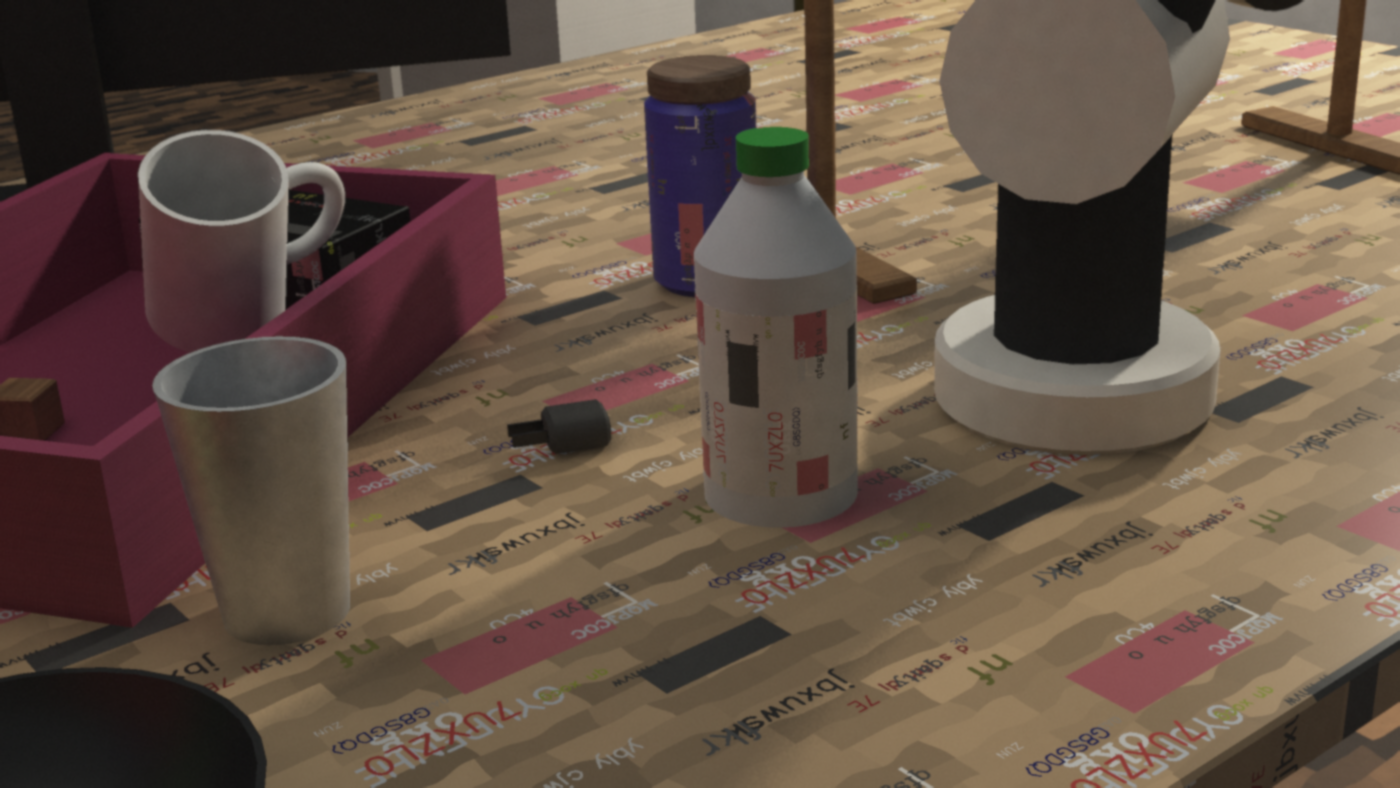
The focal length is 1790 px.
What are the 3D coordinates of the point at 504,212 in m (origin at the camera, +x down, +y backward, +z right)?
(-0.122, -1.198, -0.131)

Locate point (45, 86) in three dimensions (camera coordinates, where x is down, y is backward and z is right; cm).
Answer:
(-19.6, -114.2, -41.8)

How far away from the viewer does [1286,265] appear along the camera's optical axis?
104.5 centimetres

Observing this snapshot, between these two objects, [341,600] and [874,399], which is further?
[874,399]

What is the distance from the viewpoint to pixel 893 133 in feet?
4.384

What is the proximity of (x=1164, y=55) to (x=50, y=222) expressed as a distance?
2.101 ft

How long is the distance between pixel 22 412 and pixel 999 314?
476 mm

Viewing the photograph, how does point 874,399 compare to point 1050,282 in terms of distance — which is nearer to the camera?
point 1050,282

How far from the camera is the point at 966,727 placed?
63.2 centimetres

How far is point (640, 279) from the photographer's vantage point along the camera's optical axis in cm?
106.8

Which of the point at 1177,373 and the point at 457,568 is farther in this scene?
the point at 1177,373

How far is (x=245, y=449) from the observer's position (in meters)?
0.658

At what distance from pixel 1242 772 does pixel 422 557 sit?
34.4 cm

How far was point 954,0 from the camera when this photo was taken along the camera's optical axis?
176.5 cm

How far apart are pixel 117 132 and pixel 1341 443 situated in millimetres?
3425

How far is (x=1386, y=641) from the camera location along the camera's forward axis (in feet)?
2.205

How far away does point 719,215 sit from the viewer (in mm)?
751
